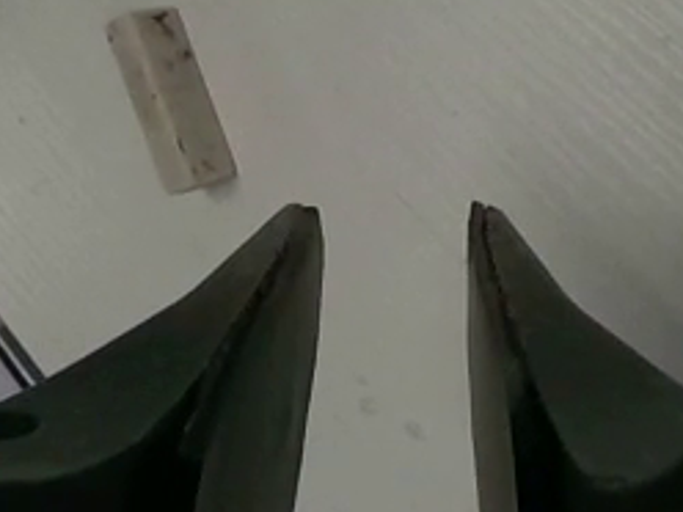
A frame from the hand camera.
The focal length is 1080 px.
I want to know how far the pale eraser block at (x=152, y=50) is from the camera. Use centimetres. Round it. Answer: 31 cm.
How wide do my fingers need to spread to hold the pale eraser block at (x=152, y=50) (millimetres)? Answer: 21 mm.
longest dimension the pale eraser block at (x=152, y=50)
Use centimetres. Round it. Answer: 5 cm.
